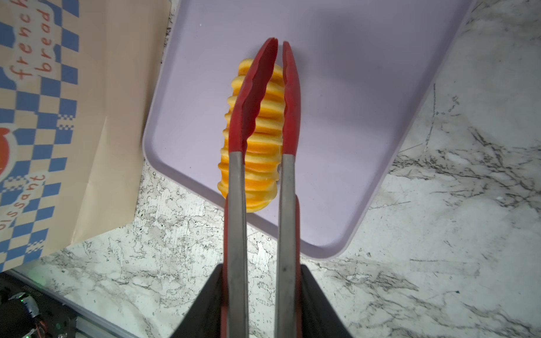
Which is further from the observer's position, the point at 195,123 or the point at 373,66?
the point at 195,123

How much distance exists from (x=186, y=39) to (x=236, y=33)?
0.064 metres

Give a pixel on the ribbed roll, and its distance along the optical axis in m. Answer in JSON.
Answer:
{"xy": [263, 147], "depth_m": 0.180}

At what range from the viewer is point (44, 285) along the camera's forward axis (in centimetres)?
33.7

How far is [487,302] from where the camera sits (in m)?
0.202

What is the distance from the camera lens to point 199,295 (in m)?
0.074

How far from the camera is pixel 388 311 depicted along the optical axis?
0.222 meters

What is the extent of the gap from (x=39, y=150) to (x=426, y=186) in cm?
33.8

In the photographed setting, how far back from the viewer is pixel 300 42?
0.666ft

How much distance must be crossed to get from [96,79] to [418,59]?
0.296m

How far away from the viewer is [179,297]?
27.7 cm

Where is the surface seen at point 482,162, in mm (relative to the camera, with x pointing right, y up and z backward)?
(193, 6, -189)

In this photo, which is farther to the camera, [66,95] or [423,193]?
[423,193]

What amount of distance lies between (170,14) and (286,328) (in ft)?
1.019

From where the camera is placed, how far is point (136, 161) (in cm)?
24.7

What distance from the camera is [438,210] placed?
20.1 centimetres

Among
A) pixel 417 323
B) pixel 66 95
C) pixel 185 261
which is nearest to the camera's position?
pixel 66 95

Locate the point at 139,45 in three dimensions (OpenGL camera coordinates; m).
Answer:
(-0.144, 0.128, -0.207)
